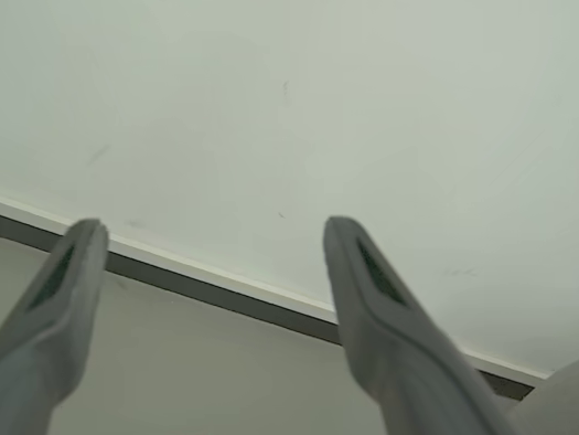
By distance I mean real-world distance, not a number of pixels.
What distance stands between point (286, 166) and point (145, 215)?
21.8cm

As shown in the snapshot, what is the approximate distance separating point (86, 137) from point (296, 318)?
0.43 meters

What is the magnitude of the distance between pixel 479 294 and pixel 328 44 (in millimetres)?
470

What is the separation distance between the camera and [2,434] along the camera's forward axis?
6.4cm

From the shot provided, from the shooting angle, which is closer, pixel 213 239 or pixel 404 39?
pixel 404 39

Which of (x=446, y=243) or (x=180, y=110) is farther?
(x=446, y=243)

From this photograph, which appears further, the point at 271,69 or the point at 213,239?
the point at 213,239

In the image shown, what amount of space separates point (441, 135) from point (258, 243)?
0.963ft

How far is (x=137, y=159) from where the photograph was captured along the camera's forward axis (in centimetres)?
72.1

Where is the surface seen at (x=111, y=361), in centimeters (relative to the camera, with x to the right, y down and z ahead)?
(-23.3, 19.1, 69.3)

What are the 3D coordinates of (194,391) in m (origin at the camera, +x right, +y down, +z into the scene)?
(-0.126, 0.233, 0.719)

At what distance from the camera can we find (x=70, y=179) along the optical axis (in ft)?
2.39

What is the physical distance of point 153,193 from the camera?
0.75 meters

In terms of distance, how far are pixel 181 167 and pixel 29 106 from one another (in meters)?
0.22

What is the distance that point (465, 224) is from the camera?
81.9cm

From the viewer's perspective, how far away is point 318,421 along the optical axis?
0.78 m

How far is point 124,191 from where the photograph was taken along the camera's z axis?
74.7cm

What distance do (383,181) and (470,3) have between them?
24.6cm

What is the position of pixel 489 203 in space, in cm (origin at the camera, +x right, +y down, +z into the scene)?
(27.6, -2.0, 80.3)

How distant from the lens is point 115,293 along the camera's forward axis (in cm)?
78.9

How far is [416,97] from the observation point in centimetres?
70.9
